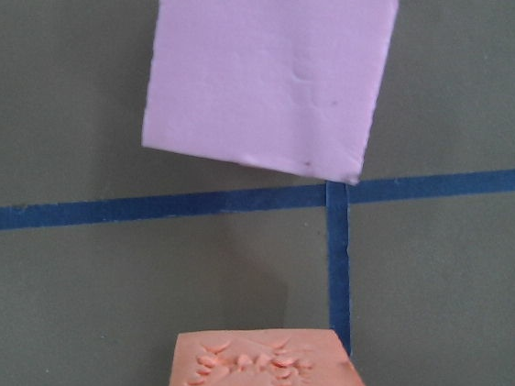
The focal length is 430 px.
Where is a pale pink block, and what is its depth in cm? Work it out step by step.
Pixel: (270, 50)
Edges: (156, 38), (381, 74)
Size in pixels = sqrt((381 - 156)^2 + (74 - 38)^2) = 228 px
Real size: about 6.0 cm
Distance from the camera = focal length * real size / size in pixels = 430 * 6.0 / 228 = 11.3 cm
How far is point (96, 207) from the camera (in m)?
0.176
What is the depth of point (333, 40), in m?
0.112
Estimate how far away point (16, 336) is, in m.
0.184
